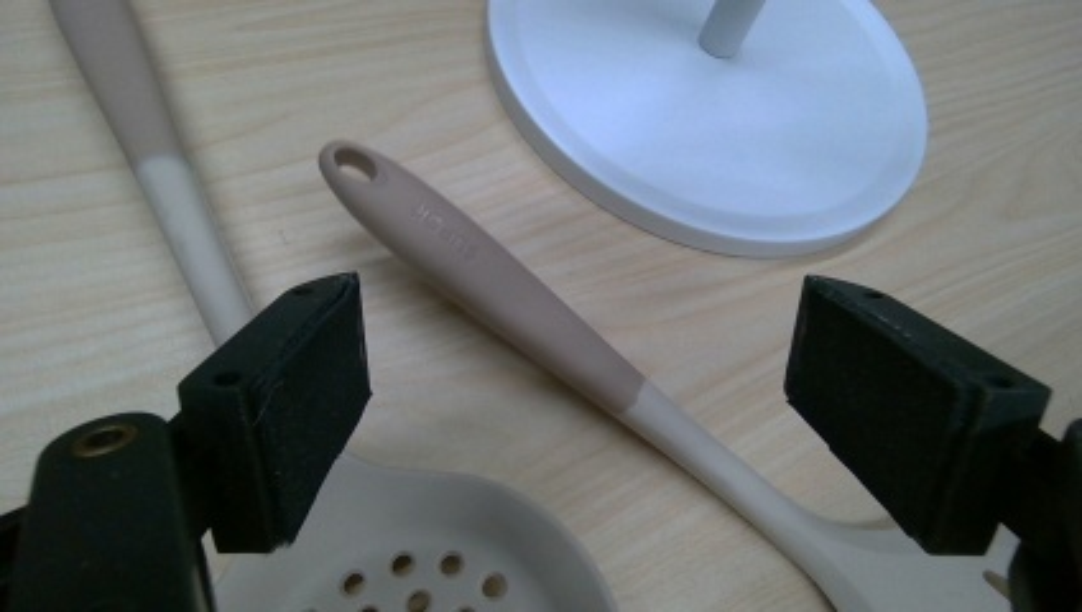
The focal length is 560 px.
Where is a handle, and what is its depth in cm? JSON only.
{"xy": [407, 215], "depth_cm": 16.0}
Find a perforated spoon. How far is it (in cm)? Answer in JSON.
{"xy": [868, 567], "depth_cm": 16.5}
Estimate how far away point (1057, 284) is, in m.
0.246
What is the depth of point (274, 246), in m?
0.184
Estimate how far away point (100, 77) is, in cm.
18.2
